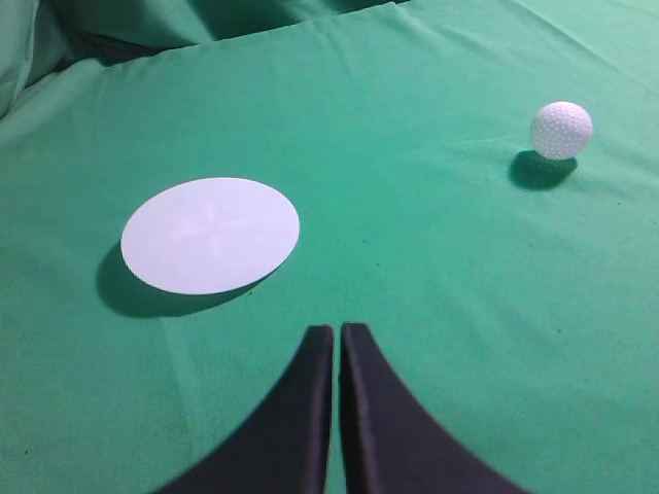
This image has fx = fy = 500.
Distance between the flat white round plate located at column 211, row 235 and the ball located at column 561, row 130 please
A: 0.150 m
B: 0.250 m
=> B
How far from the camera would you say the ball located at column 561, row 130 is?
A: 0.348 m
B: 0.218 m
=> A
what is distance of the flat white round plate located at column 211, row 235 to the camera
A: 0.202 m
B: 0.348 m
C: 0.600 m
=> B
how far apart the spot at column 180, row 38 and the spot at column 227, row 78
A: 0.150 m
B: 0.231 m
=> A
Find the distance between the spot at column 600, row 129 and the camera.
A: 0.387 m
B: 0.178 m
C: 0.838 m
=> A
